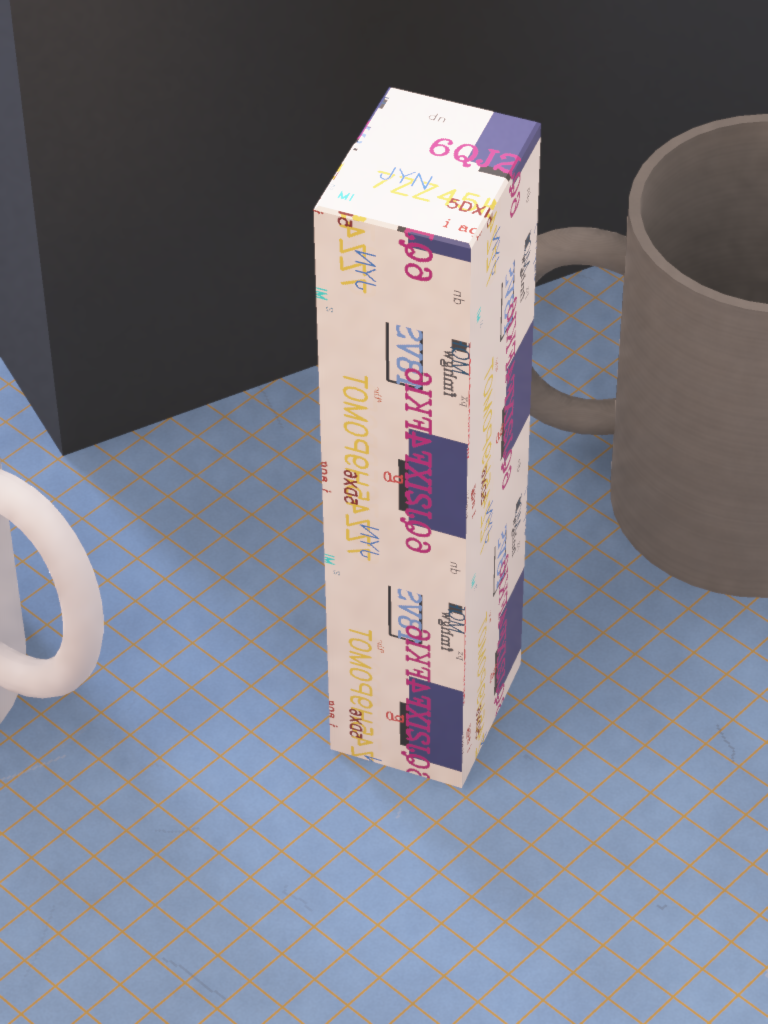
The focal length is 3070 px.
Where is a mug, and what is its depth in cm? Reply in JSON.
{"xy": [686, 357], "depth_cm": 78.4}
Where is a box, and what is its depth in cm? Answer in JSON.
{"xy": [425, 426], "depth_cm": 70.1}
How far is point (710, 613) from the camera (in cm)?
83.2
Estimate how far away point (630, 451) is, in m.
0.829
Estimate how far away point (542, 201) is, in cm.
90.1
